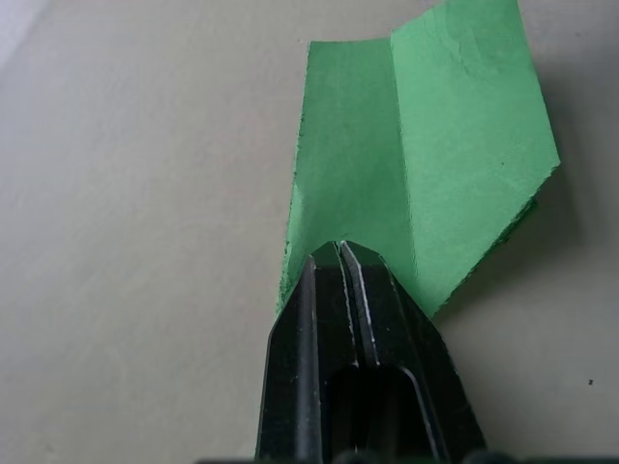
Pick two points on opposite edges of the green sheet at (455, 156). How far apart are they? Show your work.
Actual size ≈ 7.2 cm
Edge pixels: (297, 149), (558, 162)
Size in pixels = √((558 - 297)² + (162 - 149)²) = 261 px
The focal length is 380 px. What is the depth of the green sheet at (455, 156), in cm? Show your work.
Distance from the camera = focal length × actual size / size in pixels = 380 × 7.2 / 261 = 10.5 cm
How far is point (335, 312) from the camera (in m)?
0.066
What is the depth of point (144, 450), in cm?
8.6
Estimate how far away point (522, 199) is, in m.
0.093
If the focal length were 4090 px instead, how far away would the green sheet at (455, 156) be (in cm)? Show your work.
Distance from the camera = focal length × actual size / size in pixels = 4090 × 7.2 / 261 = 112.8 cm
